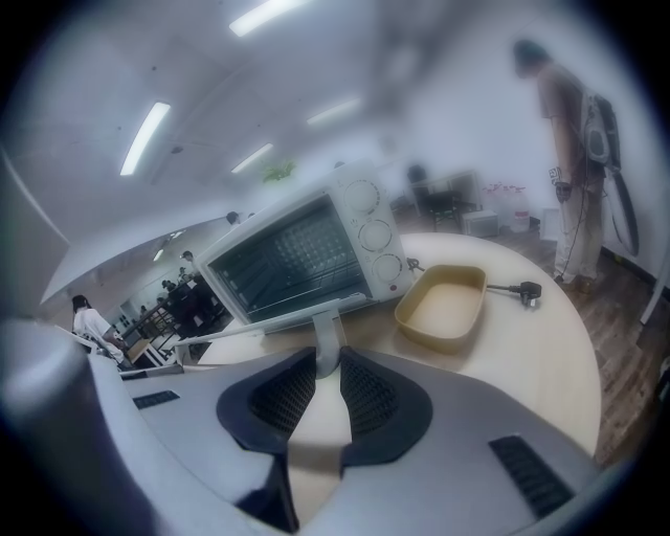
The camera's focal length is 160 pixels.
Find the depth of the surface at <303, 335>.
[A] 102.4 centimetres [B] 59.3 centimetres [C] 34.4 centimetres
[C]
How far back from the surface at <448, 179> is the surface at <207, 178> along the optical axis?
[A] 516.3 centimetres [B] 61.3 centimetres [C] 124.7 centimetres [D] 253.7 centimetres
[C]
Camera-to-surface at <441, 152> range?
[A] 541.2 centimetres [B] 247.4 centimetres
[B]
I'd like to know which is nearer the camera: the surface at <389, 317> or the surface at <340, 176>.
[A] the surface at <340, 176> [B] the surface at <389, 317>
[A]
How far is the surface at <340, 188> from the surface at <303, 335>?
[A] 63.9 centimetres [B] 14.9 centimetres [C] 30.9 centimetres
[C]
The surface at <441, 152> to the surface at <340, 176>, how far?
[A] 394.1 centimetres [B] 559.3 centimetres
[A]
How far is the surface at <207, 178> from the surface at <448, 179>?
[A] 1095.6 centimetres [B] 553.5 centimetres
[B]
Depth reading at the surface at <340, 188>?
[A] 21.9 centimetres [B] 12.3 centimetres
[A]
